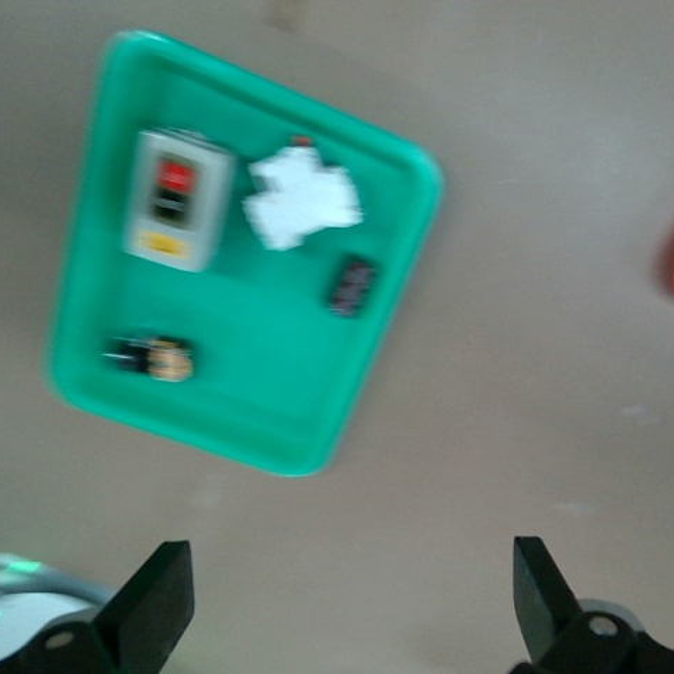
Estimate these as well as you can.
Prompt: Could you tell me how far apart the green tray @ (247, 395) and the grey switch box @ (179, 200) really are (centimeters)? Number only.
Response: 20.2

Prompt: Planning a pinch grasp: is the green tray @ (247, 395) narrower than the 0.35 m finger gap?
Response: Yes

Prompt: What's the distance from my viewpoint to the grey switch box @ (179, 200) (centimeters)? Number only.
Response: 40.8

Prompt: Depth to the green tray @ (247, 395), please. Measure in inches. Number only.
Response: 20.9

